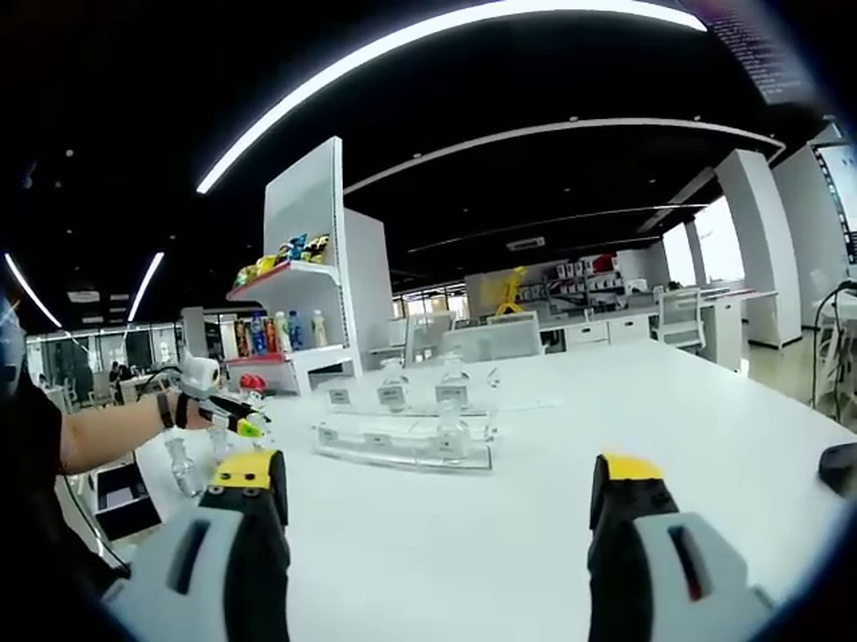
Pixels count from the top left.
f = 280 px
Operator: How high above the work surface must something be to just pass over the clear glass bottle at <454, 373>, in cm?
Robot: It reaches 14.9cm.
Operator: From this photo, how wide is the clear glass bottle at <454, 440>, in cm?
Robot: Just about 4.5cm.
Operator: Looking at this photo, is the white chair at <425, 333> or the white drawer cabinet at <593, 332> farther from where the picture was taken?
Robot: The white drawer cabinet, it's more distant.
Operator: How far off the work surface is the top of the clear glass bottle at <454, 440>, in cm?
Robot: Its top is 8.3cm up.
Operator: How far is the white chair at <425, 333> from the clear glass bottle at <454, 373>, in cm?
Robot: 131.9cm or so.
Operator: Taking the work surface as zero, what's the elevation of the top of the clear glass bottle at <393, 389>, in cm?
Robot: It reaches 14.7cm.
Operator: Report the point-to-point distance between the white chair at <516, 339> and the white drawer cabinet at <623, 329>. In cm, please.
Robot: Roughly 149.9cm in a straight line.
